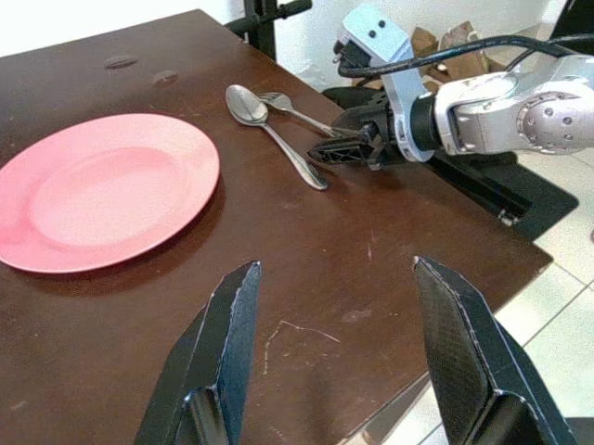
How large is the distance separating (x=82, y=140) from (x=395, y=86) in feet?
1.052

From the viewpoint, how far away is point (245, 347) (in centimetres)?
8.5

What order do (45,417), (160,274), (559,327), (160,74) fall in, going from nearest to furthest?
(45,417) < (160,274) < (160,74) < (559,327)

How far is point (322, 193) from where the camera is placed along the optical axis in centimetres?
34.9

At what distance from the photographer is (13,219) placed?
1.050ft

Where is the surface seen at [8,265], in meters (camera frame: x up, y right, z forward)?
(-0.035, -0.230, 0.295)

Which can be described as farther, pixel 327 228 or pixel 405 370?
pixel 327 228

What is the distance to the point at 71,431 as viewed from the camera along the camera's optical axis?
0.711ft

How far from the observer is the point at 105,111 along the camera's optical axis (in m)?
0.450

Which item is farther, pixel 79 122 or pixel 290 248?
pixel 79 122

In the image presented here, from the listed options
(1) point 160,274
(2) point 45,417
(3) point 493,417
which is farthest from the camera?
(1) point 160,274

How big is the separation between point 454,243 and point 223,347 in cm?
27.6

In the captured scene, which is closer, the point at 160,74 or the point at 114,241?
the point at 114,241

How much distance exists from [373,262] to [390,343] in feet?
0.216

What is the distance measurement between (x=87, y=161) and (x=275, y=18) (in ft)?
2.129

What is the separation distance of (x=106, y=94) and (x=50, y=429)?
0.401 meters

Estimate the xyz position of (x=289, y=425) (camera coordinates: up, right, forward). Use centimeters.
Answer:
(-12.0, -0.7, 22.1)

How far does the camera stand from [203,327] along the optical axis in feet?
0.254

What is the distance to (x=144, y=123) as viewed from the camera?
0.405m

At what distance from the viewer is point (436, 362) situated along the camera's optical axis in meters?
0.089

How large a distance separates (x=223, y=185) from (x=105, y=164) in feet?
0.415

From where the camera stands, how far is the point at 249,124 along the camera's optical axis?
0.423 metres

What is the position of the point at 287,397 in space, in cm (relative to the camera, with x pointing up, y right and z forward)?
(-10.8, -0.9, 23.0)
